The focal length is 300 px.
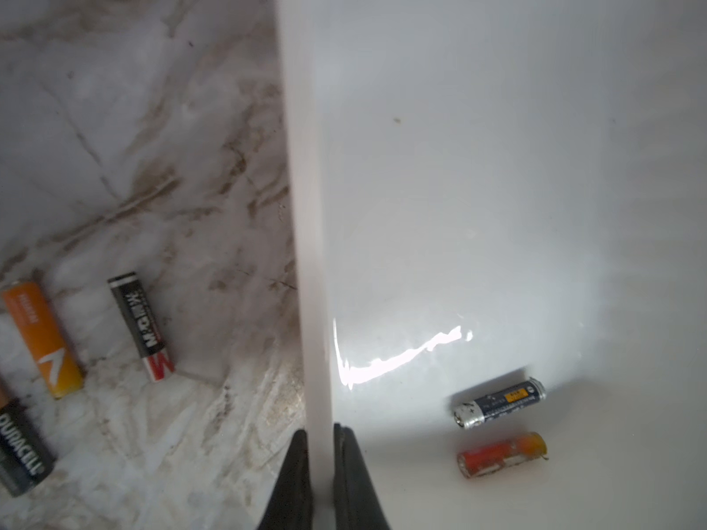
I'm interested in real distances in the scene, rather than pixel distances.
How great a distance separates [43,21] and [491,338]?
214 mm

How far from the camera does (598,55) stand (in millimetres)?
135

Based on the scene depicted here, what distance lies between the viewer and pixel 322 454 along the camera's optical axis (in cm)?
6.9

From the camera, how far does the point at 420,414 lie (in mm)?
146

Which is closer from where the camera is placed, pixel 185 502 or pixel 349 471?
pixel 349 471

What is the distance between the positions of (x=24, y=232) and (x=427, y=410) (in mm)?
184

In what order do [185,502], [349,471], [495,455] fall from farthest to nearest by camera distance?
[495,455], [185,502], [349,471]

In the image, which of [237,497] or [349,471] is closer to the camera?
[349,471]

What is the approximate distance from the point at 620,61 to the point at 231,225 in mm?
170

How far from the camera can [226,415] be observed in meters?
0.13

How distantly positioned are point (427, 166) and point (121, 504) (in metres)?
0.19

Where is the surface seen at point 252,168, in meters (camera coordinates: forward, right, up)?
(0.119, -0.042, 0.036)

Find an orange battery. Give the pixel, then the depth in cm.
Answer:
(43, 338), 10.0 cm

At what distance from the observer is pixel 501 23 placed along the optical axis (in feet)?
0.41

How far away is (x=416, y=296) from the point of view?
13.7cm

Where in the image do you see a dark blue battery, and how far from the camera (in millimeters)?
(500, 403), 151 millimeters

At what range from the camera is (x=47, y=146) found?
3.97 inches

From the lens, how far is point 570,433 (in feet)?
0.52

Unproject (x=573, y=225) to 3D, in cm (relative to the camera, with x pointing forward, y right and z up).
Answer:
(14.9, 10.0, 1.7)

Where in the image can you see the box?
(308, 230)
